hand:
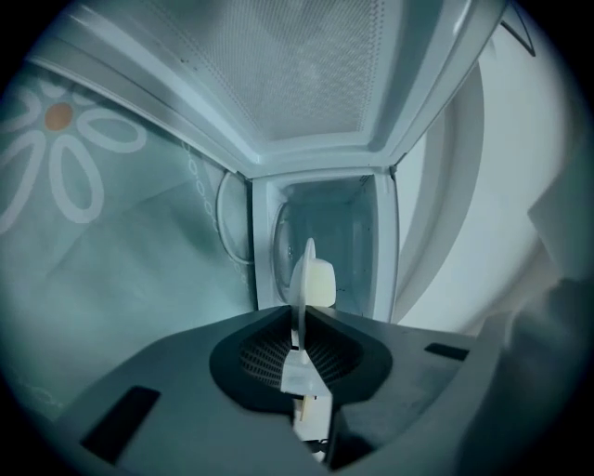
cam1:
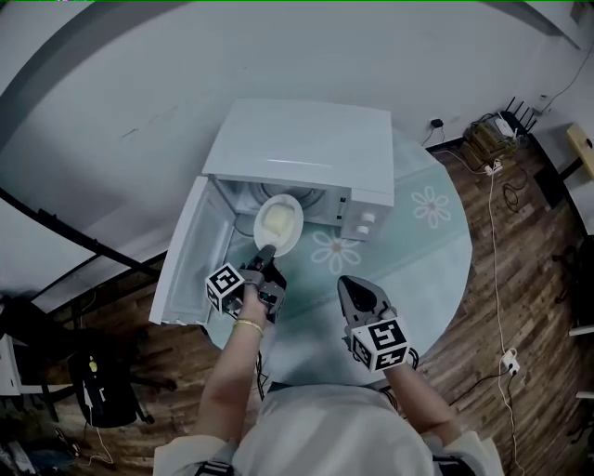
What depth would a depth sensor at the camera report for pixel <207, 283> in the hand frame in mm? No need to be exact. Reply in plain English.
Around 158 millimetres.

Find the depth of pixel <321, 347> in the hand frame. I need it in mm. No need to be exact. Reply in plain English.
I'd estimate 64 millimetres.

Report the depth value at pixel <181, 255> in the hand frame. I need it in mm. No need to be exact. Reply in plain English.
I'd say 125 millimetres.

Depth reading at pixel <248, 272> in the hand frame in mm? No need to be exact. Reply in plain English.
I'd estimate 250 millimetres.

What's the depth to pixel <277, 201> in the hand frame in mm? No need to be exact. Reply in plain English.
Close to 272 millimetres.

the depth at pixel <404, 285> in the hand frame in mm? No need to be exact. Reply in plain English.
Around 881 millimetres.

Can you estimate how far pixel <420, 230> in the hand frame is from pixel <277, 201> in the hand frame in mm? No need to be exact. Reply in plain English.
Best guess: 777 millimetres.

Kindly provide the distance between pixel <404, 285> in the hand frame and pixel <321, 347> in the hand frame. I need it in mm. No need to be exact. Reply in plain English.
1179 millimetres

